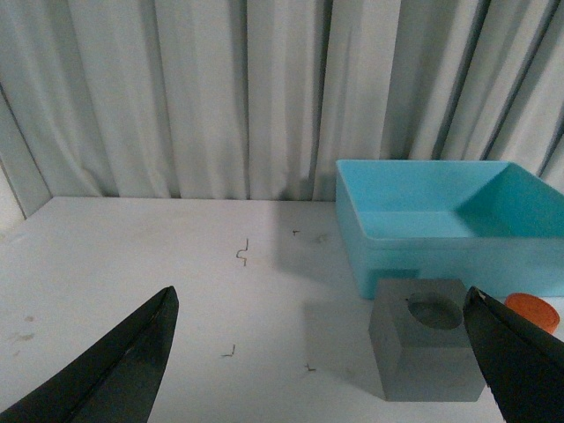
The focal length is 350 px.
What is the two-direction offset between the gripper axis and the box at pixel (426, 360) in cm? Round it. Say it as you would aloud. right by twelve centimetres; down by nineteen centimetres
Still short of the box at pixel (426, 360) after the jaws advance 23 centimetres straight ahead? no
